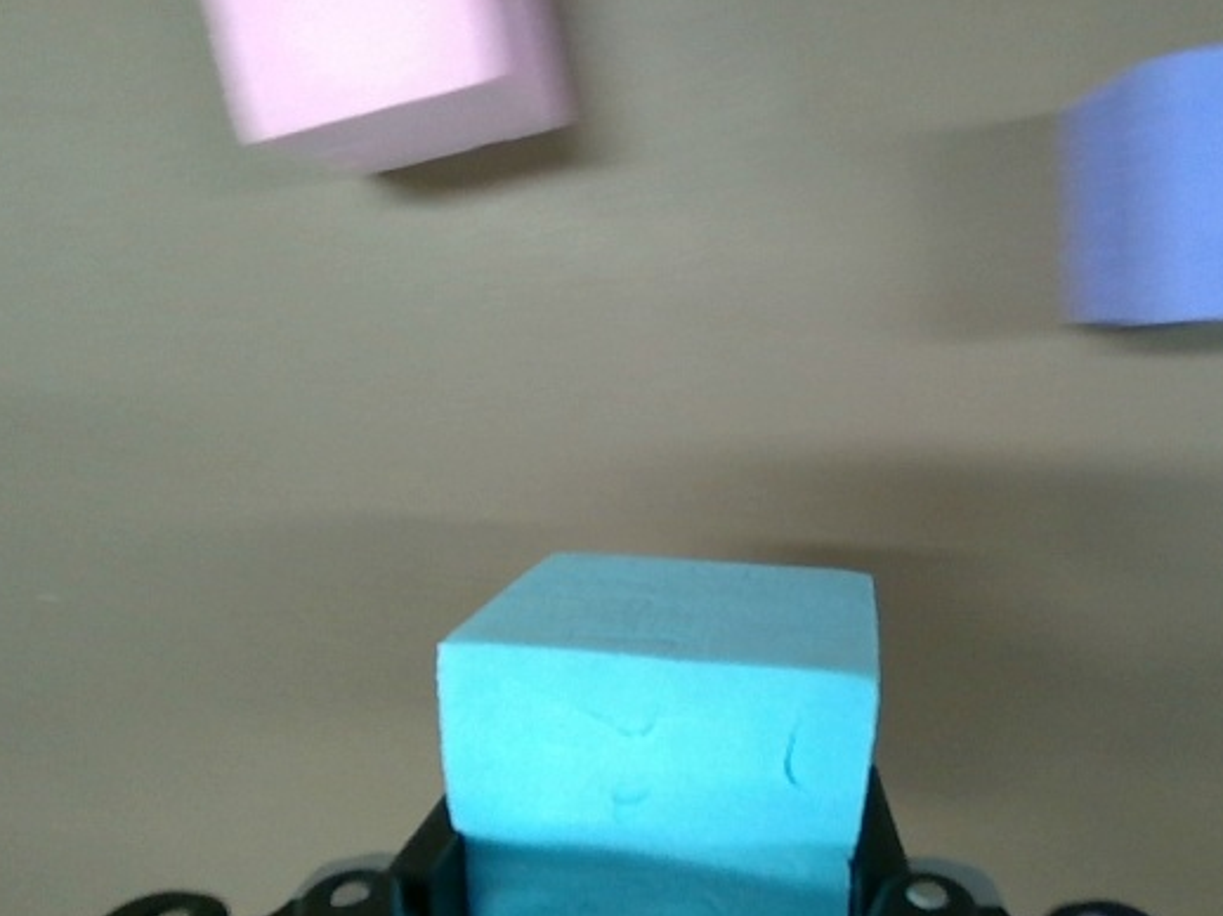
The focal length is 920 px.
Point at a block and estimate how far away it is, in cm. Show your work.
Location: (659, 721)
Endpoints: (449, 796), (862, 796)
Apparent size = 862 - 449 = 413 px
True size ≈ 5.8 cm
Depth = focal length · true size / apparent size = 920 · 5.8 / 413 = 12.9 cm
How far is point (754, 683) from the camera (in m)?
0.12
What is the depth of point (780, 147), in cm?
26.9
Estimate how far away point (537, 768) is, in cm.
12.6
